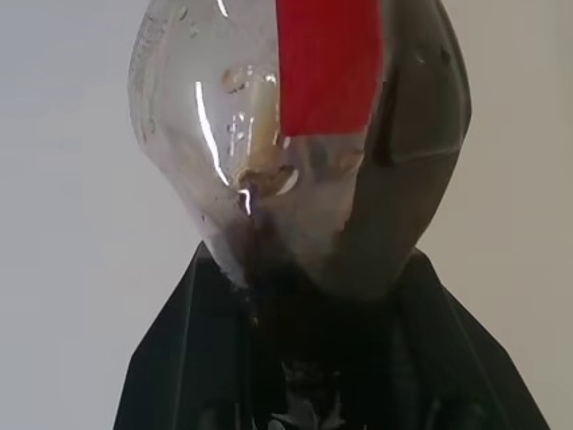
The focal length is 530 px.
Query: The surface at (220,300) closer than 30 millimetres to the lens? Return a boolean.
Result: False
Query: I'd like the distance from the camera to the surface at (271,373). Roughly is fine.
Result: 71 millimetres.
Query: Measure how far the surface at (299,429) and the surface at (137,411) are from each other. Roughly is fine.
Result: 27 millimetres.
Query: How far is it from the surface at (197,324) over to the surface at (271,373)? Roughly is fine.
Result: 13 millimetres.
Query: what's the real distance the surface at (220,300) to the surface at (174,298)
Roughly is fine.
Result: 6 millimetres.
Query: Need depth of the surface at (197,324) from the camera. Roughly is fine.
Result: 66 millimetres.
